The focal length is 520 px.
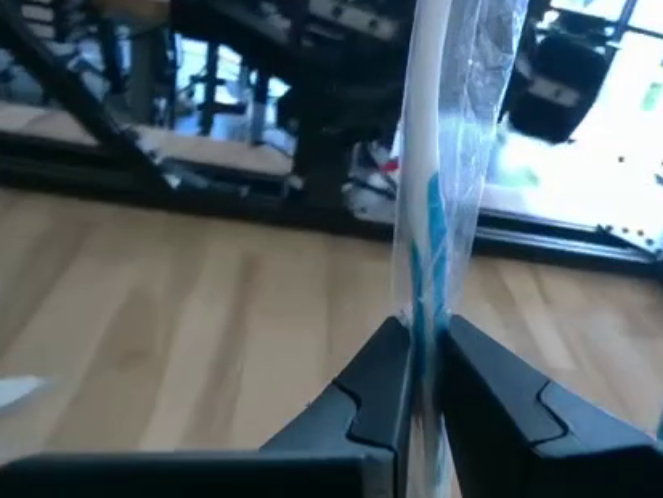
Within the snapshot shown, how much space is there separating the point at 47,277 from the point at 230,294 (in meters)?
0.119

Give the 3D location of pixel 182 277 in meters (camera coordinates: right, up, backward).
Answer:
(-0.108, -0.021, -0.394)

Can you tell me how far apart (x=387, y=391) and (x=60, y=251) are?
38.2cm

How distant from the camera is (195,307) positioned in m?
0.367

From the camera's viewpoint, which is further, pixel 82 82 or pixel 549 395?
pixel 82 82

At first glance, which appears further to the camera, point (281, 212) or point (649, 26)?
point (649, 26)

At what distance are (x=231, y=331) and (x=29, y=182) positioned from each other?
0.238 meters

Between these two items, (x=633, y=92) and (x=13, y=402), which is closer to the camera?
(x=13, y=402)

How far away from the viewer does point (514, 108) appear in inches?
12.12

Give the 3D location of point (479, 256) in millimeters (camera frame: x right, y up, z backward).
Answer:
(143, -7, -493)

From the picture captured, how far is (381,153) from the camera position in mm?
466

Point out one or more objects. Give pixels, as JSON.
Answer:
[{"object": "clear wrapper", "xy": [435, 163]}]

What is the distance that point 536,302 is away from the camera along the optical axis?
44.1 centimetres

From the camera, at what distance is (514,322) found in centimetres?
41.3

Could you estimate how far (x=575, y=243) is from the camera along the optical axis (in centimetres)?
51.8

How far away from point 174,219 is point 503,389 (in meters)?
0.422

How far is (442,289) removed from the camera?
0.322ft

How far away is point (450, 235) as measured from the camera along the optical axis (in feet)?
0.316
